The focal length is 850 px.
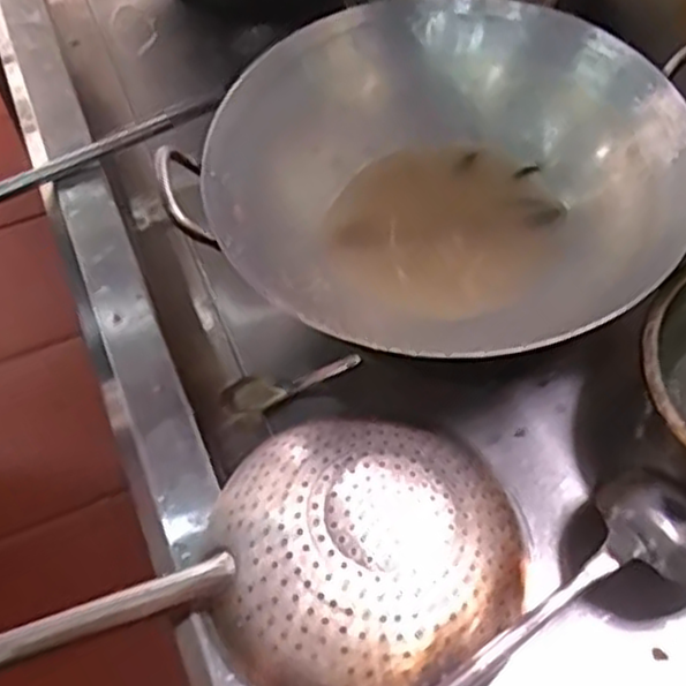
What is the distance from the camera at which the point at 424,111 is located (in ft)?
3.353

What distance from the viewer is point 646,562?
73.2 cm

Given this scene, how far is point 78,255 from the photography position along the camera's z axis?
3.371 ft

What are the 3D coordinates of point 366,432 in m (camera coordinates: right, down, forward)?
(0.021, 0.081, 0.776)

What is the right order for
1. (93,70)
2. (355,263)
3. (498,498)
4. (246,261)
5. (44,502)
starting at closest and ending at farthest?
(498,498) → (246,261) → (355,263) → (93,70) → (44,502)

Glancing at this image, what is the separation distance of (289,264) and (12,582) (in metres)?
1.116

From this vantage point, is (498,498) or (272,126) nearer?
(498,498)

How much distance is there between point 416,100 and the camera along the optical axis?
40.15 inches

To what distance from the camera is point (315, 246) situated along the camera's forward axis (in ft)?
3.082

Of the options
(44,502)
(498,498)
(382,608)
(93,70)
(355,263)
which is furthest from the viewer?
(44,502)

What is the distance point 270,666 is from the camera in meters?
0.691

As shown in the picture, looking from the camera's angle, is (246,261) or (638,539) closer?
(638,539)

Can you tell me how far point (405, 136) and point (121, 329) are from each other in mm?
404

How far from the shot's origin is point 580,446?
33.88 inches

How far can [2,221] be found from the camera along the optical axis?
1.940 metres

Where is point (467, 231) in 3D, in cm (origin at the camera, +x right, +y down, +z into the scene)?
(14.8, -13.3, 101.1)

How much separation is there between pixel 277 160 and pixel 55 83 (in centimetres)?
39.3

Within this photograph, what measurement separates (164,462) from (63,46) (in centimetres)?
76.1

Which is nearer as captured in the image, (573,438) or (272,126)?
(573,438)

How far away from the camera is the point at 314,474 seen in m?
0.743

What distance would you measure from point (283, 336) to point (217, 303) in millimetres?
94

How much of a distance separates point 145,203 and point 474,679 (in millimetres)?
711

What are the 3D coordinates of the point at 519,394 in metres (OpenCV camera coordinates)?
(0.184, 0.054, 0.887)
